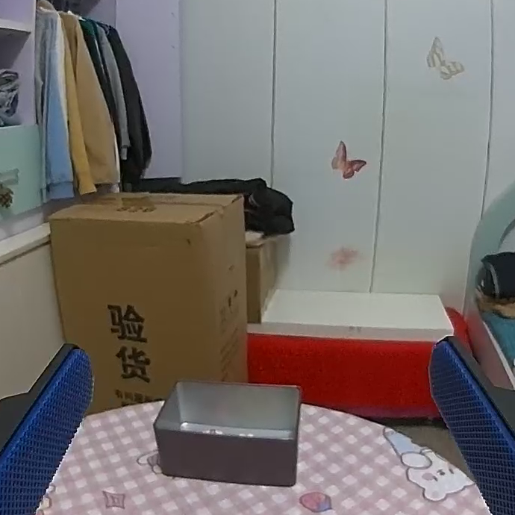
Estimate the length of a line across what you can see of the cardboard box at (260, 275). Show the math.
Actual span ≈ 28.3 cm
Endpoints: (258, 322), (262, 237)
Span in the image = √((262 − 258)² + (322 − 237)²) = 85 px
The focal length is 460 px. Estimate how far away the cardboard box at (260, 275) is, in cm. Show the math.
Distance from the camera = focal length × actual span / span in the image = 460 × 28.3 / 85 = 153.2 cm
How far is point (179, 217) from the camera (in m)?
1.078
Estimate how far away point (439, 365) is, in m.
0.108
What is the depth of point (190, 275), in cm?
106.1
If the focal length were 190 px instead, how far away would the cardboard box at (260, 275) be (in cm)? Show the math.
Distance from the camera = focal length × actual span / span in the image = 190 × 28.3 / 85 = 63.3 cm
